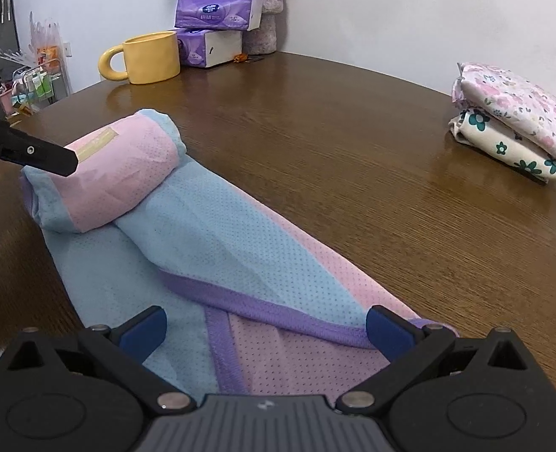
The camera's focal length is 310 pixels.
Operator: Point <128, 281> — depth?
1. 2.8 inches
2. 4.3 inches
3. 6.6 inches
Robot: 3
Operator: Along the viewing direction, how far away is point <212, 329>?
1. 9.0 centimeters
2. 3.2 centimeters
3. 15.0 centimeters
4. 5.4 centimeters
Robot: 3
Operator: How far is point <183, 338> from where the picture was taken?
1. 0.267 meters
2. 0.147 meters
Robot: 2
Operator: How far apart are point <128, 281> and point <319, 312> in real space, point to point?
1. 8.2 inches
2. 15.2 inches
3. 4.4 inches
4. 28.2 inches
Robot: 3
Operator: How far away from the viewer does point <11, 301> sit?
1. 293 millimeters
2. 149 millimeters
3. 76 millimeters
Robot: 2
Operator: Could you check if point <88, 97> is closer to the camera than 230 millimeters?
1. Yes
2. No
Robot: 2
